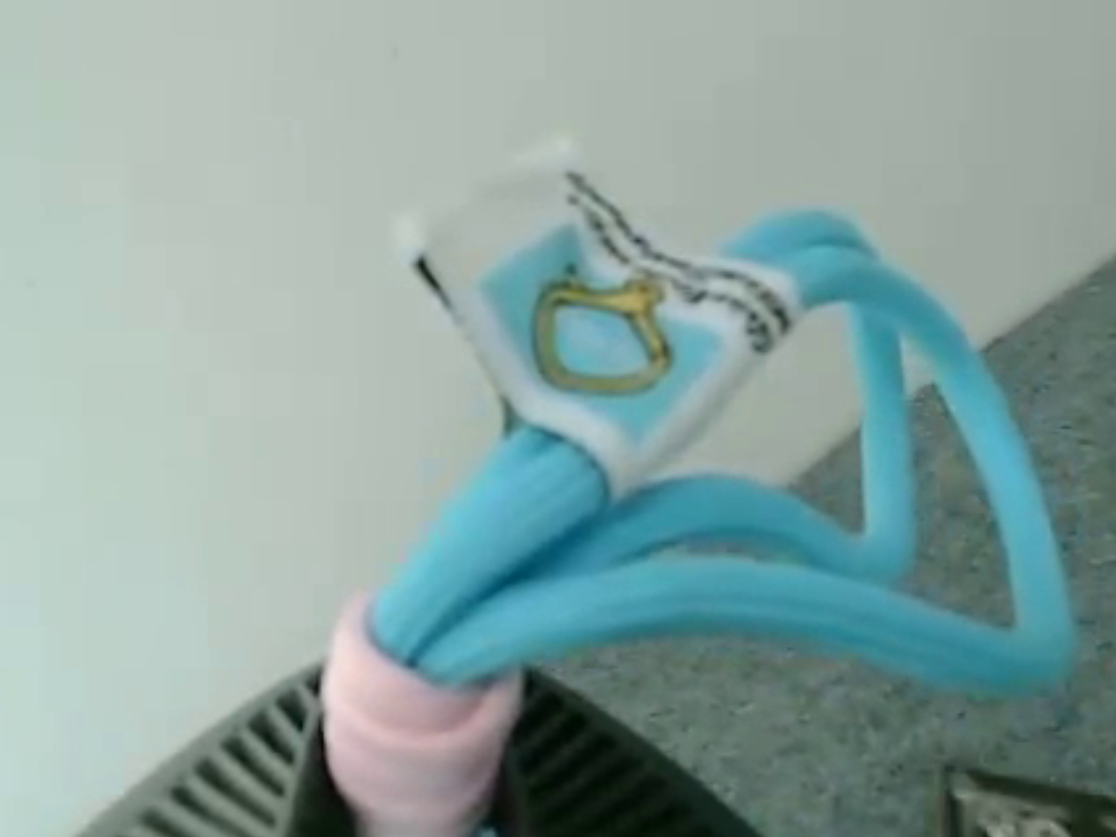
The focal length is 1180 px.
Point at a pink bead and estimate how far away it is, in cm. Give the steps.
Position in the image: (417, 746)
Edges: (325, 728), (496, 779)
Apparent size = √((496 − 325)² + (779 − 728)²) = 178 px
Physical size ≈ 1.6 cm
Depth = focal length × physical size / apparent size = 1180 × 1.6 / 178 = 10.6 cm
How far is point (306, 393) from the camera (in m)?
0.514
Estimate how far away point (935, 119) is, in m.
0.577
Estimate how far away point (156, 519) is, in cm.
51.2
